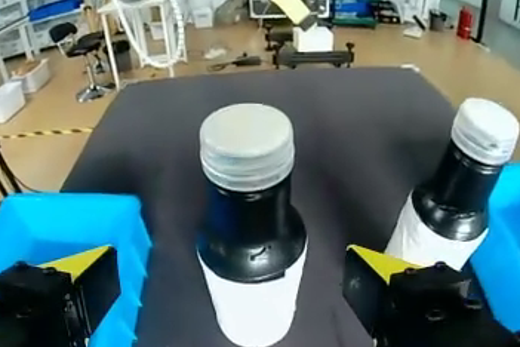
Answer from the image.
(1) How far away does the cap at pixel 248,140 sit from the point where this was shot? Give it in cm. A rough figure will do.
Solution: Looks like 12 centimetres.
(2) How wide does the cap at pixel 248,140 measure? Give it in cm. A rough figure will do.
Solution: Something like 4 centimetres.
